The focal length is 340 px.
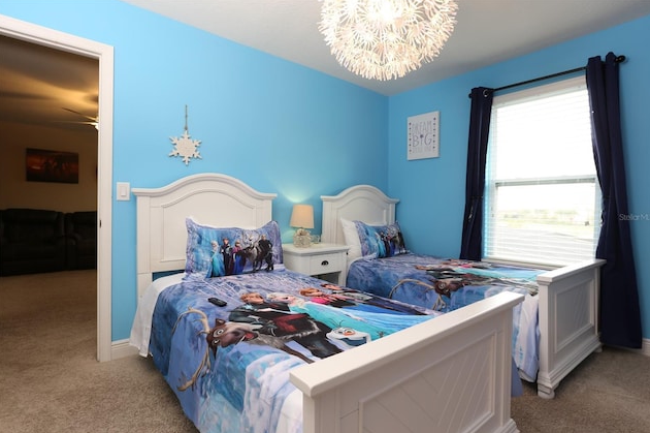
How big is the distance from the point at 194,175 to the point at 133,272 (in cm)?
81

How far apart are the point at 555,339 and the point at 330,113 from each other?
274cm

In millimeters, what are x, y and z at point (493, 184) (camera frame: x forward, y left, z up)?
(3318, -1629, 309)

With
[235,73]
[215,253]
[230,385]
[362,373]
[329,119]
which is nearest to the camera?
[362,373]

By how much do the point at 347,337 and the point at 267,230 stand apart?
1469mm

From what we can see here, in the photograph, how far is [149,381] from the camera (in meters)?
2.03

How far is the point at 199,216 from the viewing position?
2.64 meters

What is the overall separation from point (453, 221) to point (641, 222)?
1.47 m

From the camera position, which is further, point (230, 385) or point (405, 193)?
point (405, 193)

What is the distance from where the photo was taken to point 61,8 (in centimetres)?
214

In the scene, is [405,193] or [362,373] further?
[405,193]

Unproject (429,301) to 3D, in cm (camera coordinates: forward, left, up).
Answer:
(232, -71, -57)

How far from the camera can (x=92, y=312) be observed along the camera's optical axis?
10.7 ft

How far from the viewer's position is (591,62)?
2.62 metres

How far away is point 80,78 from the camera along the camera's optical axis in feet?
11.8

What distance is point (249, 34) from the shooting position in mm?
2783

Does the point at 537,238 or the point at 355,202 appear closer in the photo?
the point at 537,238

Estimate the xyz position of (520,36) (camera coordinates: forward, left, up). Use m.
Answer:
(2.77, -1.58, 1.45)

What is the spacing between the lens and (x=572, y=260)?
2.85 m

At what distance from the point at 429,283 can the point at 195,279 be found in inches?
61.6

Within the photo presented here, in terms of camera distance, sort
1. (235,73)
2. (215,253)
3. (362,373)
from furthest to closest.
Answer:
(235,73) > (215,253) > (362,373)

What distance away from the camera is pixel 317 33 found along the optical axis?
2760 millimetres

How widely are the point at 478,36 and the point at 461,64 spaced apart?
0.53m
